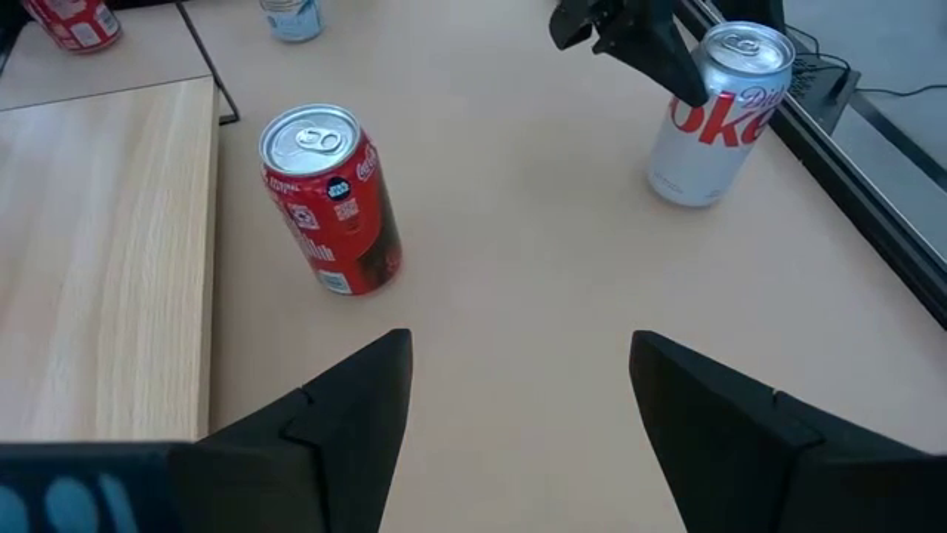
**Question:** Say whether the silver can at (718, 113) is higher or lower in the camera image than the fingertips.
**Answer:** higher

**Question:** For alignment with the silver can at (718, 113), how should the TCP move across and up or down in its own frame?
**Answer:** right: 143 mm; up: 41 mm

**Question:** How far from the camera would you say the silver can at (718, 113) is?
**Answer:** 308 mm

